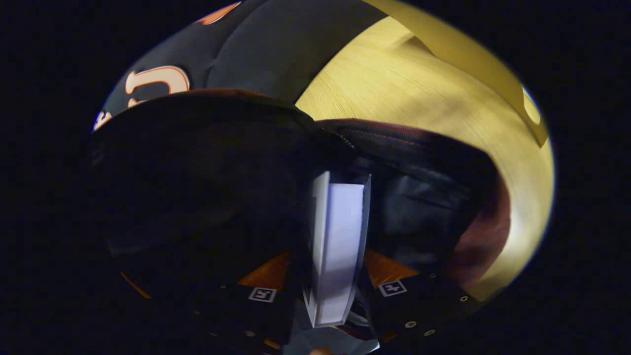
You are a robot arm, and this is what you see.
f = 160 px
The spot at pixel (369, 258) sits 3.7 inches from the camera.
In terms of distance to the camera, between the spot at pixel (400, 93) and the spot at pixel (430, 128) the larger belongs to the spot at pixel (400, 93).
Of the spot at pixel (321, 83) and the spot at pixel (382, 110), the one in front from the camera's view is the spot at pixel (382, 110).
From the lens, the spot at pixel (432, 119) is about 6.0 inches away.
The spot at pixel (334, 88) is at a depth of 13.4 inches.
